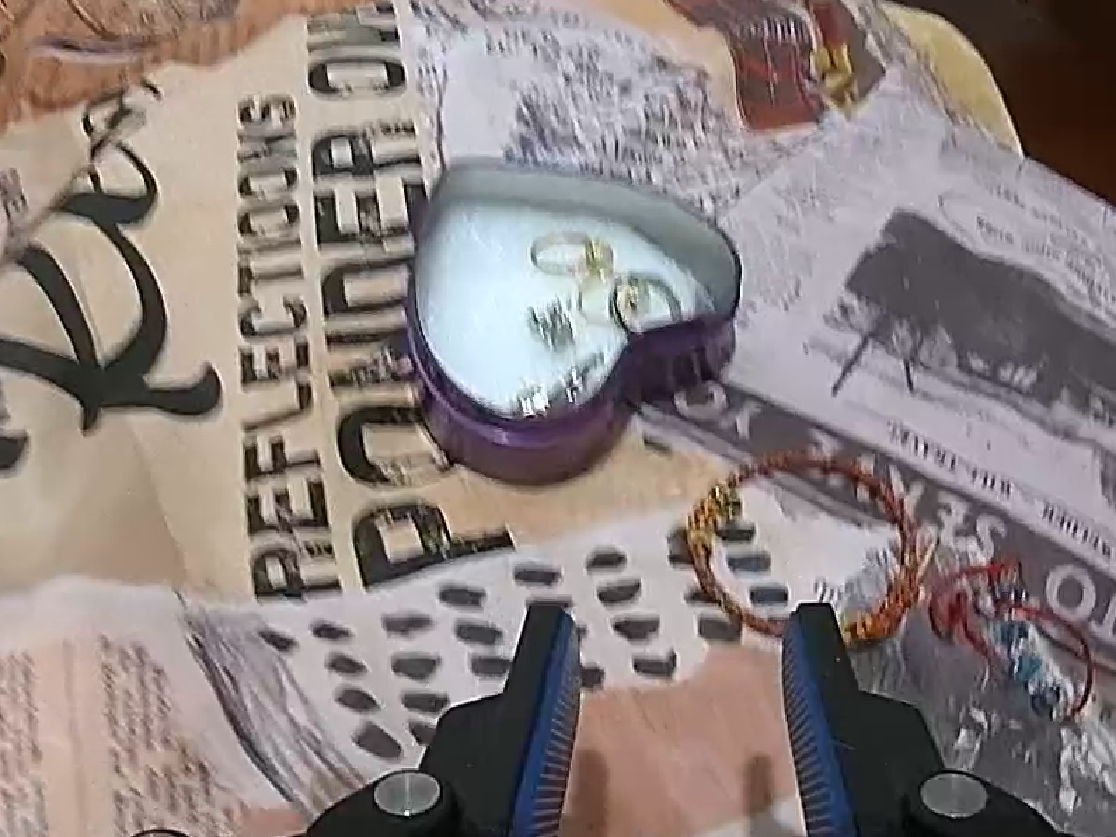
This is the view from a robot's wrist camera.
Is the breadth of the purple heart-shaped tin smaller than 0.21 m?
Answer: yes
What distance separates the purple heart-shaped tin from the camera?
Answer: Close to 0.235 m.
